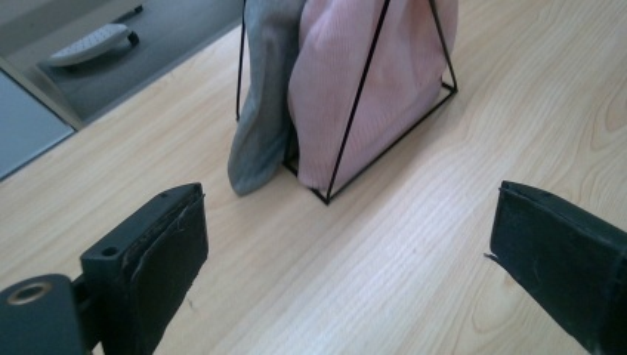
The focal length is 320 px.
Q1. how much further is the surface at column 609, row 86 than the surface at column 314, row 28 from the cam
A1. ~126 millimetres

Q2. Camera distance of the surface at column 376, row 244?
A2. ~268 millimetres

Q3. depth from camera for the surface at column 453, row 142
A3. ~309 millimetres

